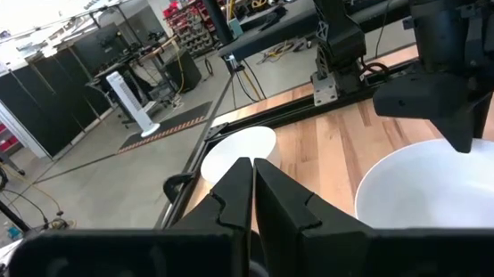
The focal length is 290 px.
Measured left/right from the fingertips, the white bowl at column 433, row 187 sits 230 millimetres right.
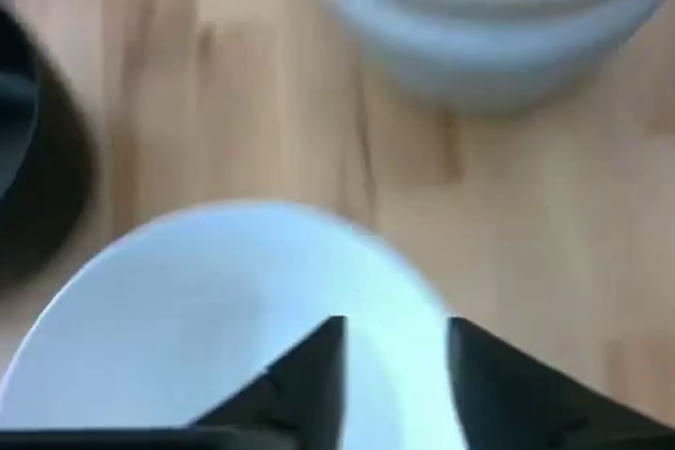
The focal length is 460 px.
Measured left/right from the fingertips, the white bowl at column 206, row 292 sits 75 millimetres left.
